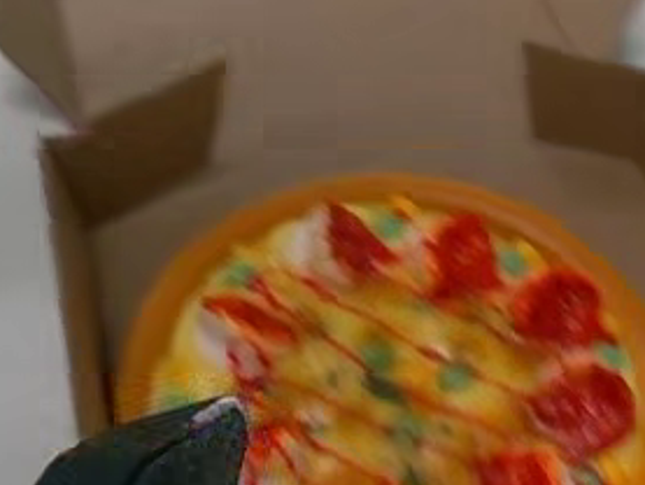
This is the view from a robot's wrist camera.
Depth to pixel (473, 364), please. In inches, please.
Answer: 11.0
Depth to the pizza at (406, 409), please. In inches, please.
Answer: 10.6
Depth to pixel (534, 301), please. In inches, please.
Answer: 11.4
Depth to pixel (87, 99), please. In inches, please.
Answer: 14.5
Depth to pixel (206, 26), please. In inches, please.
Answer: 15.7
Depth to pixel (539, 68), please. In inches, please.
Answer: 13.6
